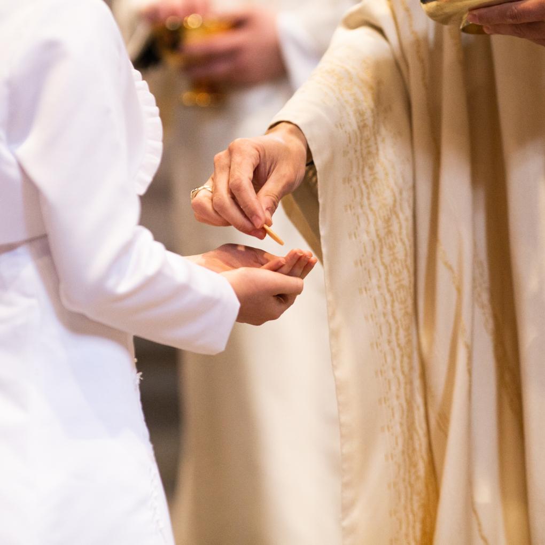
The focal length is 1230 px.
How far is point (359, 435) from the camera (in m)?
1.590
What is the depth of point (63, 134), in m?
1.235
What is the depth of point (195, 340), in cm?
134.0
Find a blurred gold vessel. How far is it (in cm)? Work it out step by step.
Position in the image: (177, 58)
Edges: (179, 18), (204, 106)
Size in pixels = sqrt((204 - 179)^2 + (106 - 18)^2) = 91 px
Physical size: about 17.0 cm
Depth = focal length * physical size / size in pixels = 1230 * 17.0 / 91 = 229.8 cm
